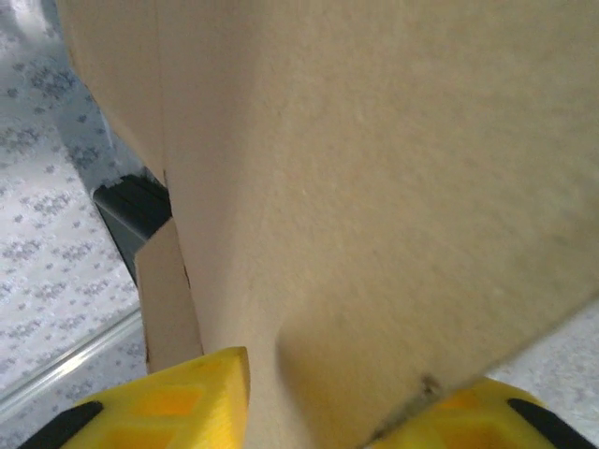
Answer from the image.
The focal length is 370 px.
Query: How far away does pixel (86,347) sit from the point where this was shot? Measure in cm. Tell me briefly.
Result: In camera coordinates, pixel (86,347) has a depth of 77.4 cm.
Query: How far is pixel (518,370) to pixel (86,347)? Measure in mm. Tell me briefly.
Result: Pixel (86,347) lies at a distance from pixel (518,370) of about 829 mm.
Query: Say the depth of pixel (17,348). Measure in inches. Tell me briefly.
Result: Pixel (17,348) lies at roughly 25.9 in from the camera.
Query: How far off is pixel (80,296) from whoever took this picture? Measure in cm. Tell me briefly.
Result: Along the camera's viewing axis, pixel (80,296) is 70.1 cm out.
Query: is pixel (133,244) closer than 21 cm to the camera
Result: Nope
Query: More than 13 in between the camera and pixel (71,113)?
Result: Yep
